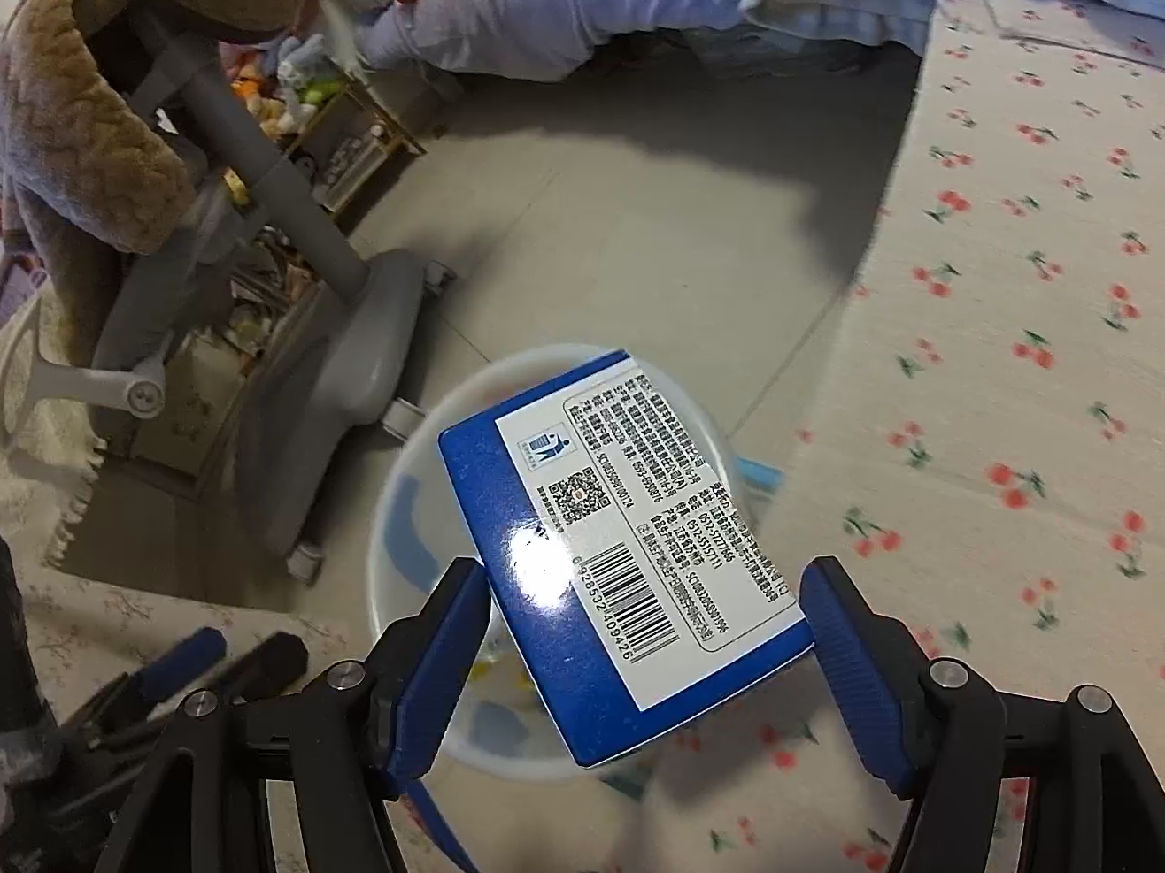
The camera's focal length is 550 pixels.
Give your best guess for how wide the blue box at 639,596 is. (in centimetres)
Around 5.6 cm.
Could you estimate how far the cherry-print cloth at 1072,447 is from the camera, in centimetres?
Around 12.4 cm.
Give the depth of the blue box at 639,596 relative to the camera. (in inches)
Around 4.3 in.
